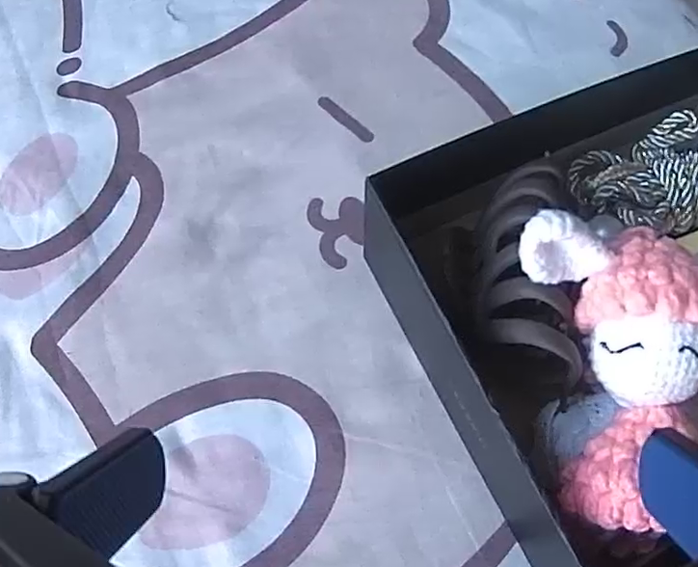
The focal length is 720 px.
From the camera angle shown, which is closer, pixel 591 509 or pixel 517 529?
pixel 591 509

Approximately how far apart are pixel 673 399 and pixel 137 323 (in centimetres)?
21.5

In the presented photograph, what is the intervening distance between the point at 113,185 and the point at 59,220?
1.21 inches

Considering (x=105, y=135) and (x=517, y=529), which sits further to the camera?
(x=105, y=135)

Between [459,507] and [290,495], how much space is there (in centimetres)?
6.6

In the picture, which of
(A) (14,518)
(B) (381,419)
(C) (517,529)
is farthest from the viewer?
(B) (381,419)

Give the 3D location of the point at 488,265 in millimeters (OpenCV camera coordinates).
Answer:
(50, -6, 253)

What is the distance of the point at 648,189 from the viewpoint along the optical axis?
0.286 m

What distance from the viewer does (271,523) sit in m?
0.268

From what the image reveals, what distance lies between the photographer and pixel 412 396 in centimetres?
28.6

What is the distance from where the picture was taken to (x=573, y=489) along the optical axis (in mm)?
220

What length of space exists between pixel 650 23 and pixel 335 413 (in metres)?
0.282

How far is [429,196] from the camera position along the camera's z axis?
284 mm

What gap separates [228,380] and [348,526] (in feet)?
0.250

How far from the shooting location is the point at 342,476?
10.81 inches

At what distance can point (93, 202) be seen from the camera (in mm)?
323

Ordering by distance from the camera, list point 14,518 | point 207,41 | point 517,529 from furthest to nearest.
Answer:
point 207,41 > point 517,529 > point 14,518

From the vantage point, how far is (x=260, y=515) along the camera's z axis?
269mm

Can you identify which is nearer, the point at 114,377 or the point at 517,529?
the point at 517,529

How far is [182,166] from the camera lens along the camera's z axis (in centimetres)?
32.9

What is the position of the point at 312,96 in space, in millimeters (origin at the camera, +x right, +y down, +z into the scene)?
(-18, -91, 343)

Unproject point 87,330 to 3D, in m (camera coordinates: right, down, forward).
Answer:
(-0.114, 0.021, 0.299)

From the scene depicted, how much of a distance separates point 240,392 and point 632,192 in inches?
7.17
